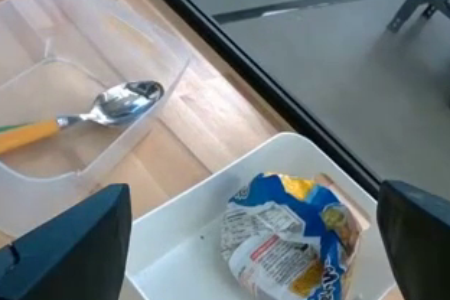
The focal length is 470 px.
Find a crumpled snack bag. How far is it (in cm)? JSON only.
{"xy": [289, 248], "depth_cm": 31.1}
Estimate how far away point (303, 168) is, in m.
0.39
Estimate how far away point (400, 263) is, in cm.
9.7
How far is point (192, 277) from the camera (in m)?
0.35
